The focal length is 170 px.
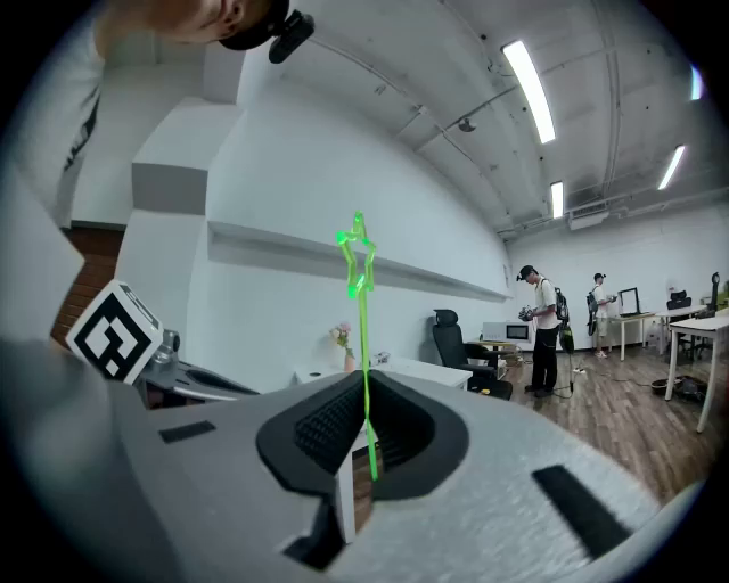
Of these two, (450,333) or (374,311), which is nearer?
(374,311)

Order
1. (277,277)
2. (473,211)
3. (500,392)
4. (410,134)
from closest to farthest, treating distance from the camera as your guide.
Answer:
(277,277)
(500,392)
(410,134)
(473,211)

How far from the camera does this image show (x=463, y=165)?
2093 mm

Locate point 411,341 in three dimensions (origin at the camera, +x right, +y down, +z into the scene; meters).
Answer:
(0.409, 0.488, 1.467)

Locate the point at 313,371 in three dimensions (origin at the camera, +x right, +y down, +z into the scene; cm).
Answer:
(-29.8, 48.8, 90.1)

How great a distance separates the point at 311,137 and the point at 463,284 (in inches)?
88.66

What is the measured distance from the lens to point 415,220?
5.027ft

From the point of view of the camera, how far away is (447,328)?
1.532 metres

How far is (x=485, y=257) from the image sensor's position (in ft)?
8.790

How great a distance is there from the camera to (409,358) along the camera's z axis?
1.421 metres

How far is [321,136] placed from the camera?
1080 mm

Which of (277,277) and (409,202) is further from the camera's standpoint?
(409,202)

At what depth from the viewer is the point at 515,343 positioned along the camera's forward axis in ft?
5.292

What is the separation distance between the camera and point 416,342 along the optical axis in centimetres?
150.1

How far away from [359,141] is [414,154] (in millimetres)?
959

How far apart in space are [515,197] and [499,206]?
1.349ft

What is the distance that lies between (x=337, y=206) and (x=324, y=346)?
0.900m

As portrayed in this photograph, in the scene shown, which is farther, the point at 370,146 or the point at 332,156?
the point at 370,146

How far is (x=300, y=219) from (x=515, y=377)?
3.718 metres

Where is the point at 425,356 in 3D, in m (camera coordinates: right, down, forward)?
(0.578, 0.685, 1.549)

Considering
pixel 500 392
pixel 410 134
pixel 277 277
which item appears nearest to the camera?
pixel 277 277

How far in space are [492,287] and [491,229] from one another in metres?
1.730

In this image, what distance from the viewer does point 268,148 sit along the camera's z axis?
0.827 metres
